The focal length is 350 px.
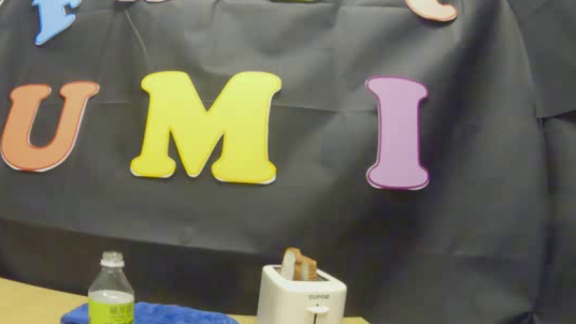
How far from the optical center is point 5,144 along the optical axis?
2.665 feet

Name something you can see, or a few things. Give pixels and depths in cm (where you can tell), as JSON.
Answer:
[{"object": "toaster", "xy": [304, 311], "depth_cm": 50.9}, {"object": "water bottle", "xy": [111, 310]}]

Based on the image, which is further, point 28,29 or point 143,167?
point 28,29

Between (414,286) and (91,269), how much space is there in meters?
0.821

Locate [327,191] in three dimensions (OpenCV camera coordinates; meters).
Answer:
(0.090, 0.075, 0.779)

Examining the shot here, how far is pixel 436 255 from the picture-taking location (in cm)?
74.7

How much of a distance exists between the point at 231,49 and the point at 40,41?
736 mm

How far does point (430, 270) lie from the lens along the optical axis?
74.3 centimetres

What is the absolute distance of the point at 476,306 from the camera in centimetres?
70.2

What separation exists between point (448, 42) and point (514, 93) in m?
0.244

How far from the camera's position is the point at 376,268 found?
76.5 cm

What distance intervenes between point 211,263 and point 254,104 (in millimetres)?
449

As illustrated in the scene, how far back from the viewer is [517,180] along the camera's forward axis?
751 millimetres

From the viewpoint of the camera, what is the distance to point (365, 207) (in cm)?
77.3

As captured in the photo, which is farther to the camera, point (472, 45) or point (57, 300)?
point (472, 45)

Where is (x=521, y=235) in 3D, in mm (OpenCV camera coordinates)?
(621, 187, 722)

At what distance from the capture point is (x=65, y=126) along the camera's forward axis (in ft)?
2.742

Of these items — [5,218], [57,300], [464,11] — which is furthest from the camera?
[464,11]
